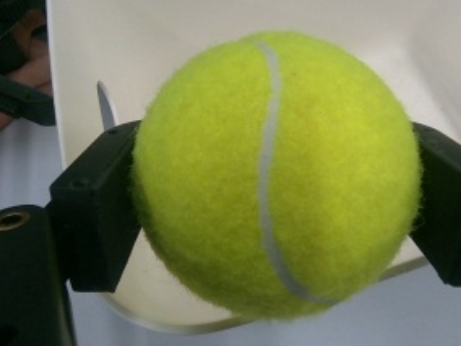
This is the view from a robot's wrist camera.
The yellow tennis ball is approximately 6.3 centimeters in width.
